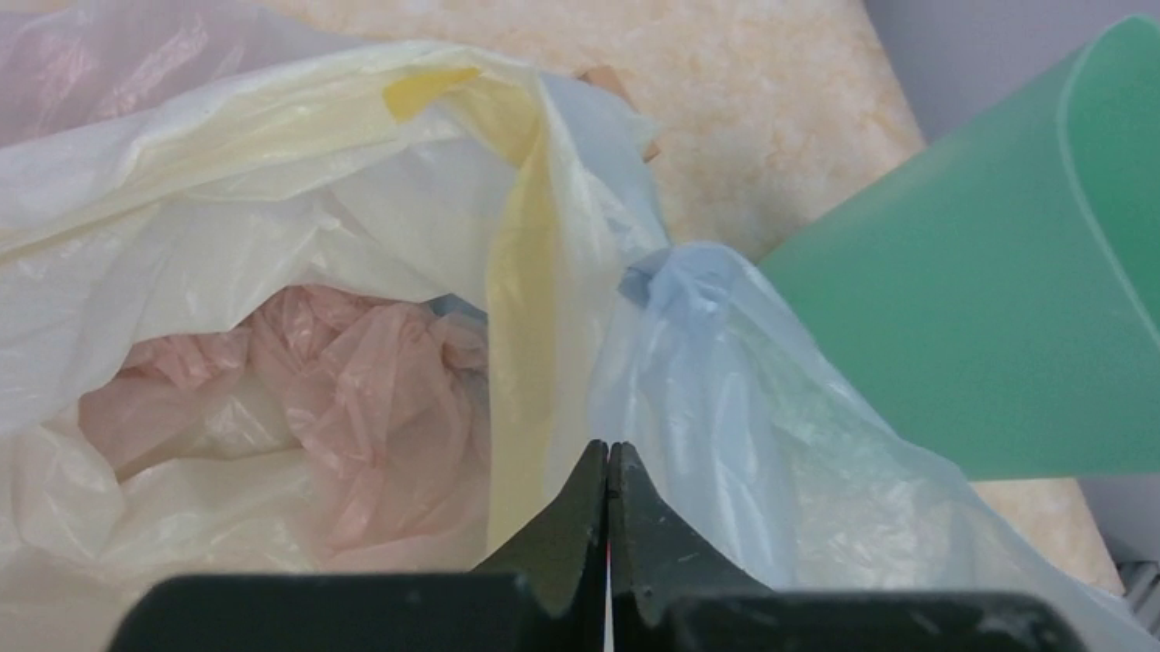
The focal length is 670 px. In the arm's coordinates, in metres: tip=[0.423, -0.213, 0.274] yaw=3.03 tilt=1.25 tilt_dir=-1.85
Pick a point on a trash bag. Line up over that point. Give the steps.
Trash bag: pixel (721, 371)
Where the gripper would land: (423, 534)
Offset right in the image ≈ 0.052 m
Offset up in the image ≈ 0.038 m
Image right, in the arm's axes = (cos(yaw), sin(yaw)) = (cos(3.03), sin(3.03)) = (-0.994, 0.111)
Image up, in the arm's axes = (-sin(yaw), cos(yaw)) = (-0.111, -0.994)
Move = offset right * image right + offset up * image up = 0.052 * (-0.994, 0.111) + 0.038 * (-0.111, -0.994) = (-0.056, -0.032) m
Target = tip + move = (0.423, -0.213) + (-0.056, -0.032) = (0.367, -0.245) m
Distance to move = sqrt((-0.056)^2 + (-0.032)^2) = 0.064 m
Lined up before moving (within 0.02 m)? 0.064 >= 0.02, so no
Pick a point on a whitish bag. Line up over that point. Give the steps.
Whitish bag: pixel (204, 154)
Where the gripper would land: (423, 534)
Offset right in the image ≈ -0.093 m
Offset up in the image ≈ 0.067 m
Image right, in the arm's axes = (cos(yaw), sin(yaw)) = (cos(3.03), sin(3.03)) = (-0.994, 0.111)
Image up, in the arm's axes = (-sin(yaw), cos(yaw)) = (-0.111, -0.994)
Move = offset right * image right + offset up * image up = -0.093 * (-0.994, 0.111) + 0.067 * (-0.111, -0.994) = (0.085, -0.077) m
Target = tip + move = (0.423, -0.213) + (0.085, -0.077) = (0.508, -0.290) m
Distance to move = sqrt(0.085^2 + (-0.077)^2) = 0.115 m
Lined up before moving (within 0.02 m)? 0.115 >= 0.02, so no
